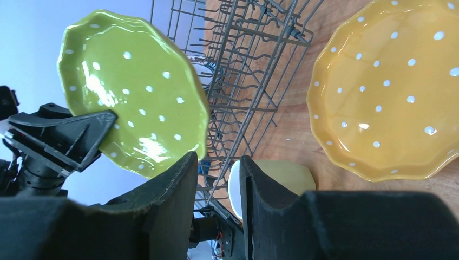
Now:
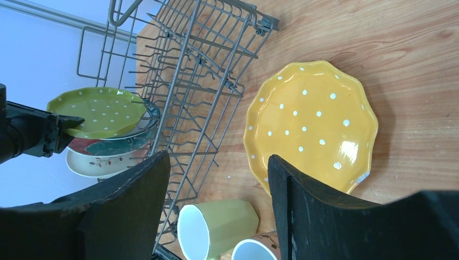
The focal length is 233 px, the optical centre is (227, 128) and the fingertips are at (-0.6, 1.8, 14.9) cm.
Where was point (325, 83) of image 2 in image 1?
[428, 19]
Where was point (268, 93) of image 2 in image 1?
[342, 41]
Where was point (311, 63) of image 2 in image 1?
out of view
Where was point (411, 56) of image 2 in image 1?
out of view
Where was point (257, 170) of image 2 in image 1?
[319, 132]
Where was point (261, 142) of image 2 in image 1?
[327, 101]
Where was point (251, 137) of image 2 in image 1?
[316, 95]
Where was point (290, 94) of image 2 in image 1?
[372, 39]
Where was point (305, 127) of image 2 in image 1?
[388, 81]
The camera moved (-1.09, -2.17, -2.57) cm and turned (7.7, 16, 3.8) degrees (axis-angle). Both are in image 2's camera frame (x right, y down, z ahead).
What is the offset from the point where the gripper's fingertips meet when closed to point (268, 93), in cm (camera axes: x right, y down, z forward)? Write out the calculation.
Same point in image 1: (342, 41)
Lens distortion: small, but the shift is too small to rely on once the turn is undone
Depth ≈ 36.3 cm
Right of the camera = (x − centre x) × depth ÷ focal length = (268 − 227) × 36.3 ÷ 233 = 6.4 cm
Down from the camera = (y − centre y) × depth ÷ focal length = (93 − 128) × 36.3 ÷ 233 = -5.5 cm
Offset = (right, down, depth) − fingertips = (6.4, -5.5, 36.3) − (-0.6, 1.8, 14.9) = (7.0, -7.3, 21.4) cm
Would the fingertips close on that exact spot? no
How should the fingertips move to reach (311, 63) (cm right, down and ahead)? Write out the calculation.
Same point in image 1: out of view, so can't triangulate
Depth ≈ 29.9 cm
Right of the camera = (x − centre x) × depth ÷ focal length = (311 − 227) × 29.9 ÷ 233 = 10.8 cm
Down from the camera = (y − centre y) × depth ÷ focal length = (63 − 128) × 29.9 ÷ 233 = -8.3 cm
Offset = (right, down, depth) − fingertips = (10.8, -8.3, 29.9) − (-0.6, 1.8, 14.9) = (11.4, -10.1, 15.0) cm
Would the fingertips close on that exact spot? no
